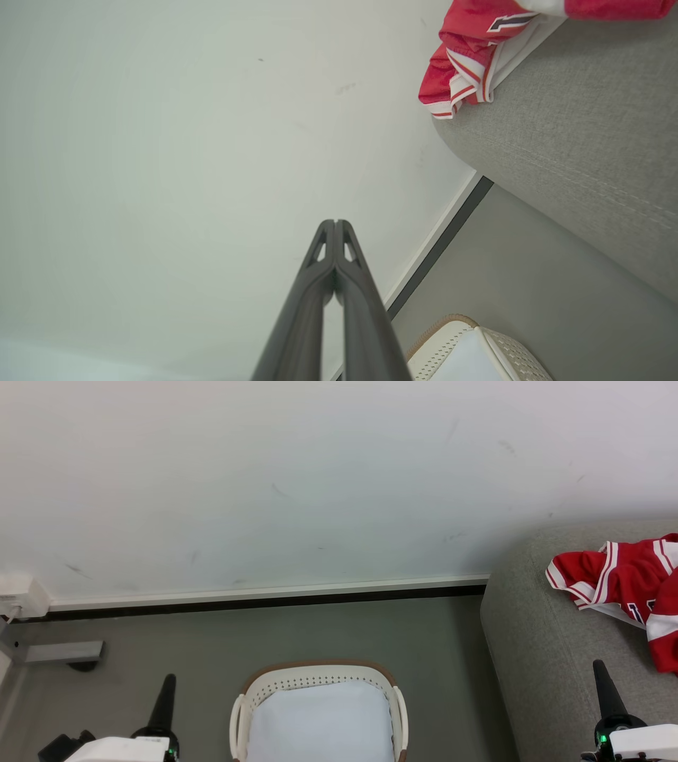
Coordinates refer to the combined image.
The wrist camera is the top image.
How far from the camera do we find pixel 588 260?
1.341ft

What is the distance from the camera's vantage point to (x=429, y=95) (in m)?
0.310

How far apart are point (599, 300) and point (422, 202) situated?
369mm

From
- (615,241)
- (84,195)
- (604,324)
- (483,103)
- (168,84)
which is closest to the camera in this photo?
(615,241)

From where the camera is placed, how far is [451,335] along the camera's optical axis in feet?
1.600

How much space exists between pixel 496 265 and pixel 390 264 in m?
0.267

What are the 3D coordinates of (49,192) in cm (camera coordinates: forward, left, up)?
(54.5, 62.1, 4.1)

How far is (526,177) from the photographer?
234 mm

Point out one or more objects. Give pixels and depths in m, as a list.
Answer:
- seat (582, 137): 0.168 m
- clothing (466, 63): 0.226 m

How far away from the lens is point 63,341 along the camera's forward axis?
774 millimetres

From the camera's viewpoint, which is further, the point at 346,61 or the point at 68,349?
the point at 68,349

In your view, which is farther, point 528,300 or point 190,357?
point 190,357

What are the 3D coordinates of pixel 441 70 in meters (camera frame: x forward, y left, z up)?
(0.292, -0.125, 0.162)

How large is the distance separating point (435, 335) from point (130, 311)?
2.708 feet

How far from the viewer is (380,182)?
609 millimetres

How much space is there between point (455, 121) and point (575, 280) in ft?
1.182

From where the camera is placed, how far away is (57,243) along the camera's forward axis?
0.606 metres

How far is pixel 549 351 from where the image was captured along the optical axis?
0.421 meters
